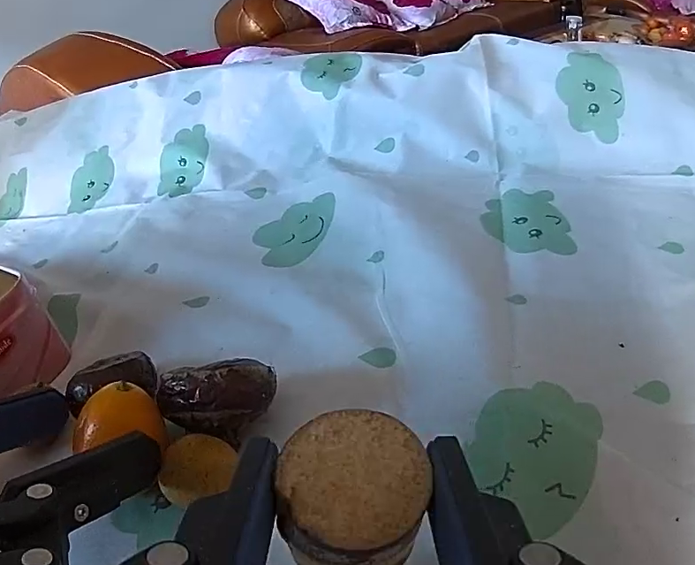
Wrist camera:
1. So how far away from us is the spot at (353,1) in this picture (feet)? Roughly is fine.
8 ft
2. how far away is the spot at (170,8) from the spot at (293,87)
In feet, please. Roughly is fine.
8 ft
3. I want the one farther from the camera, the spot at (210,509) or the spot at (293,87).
the spot at (293,87)
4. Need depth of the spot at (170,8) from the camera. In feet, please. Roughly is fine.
8 ft
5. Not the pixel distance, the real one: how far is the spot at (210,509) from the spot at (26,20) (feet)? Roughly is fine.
9 ft
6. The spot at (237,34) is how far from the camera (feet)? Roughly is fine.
8 ft
